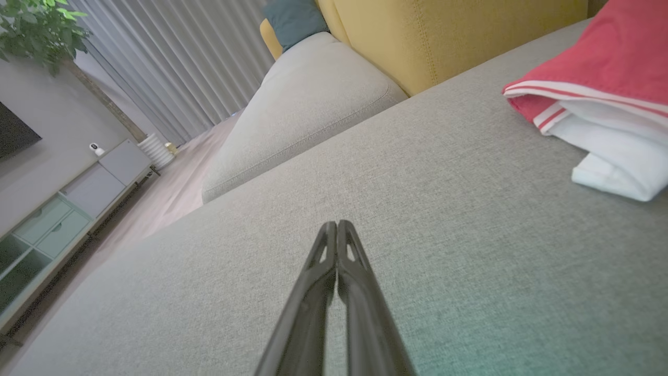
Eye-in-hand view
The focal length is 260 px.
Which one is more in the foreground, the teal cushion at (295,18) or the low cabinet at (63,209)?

low cabinet

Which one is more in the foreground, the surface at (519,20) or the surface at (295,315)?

surface at (295,315)

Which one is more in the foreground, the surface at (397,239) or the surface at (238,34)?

surface at (397,239)

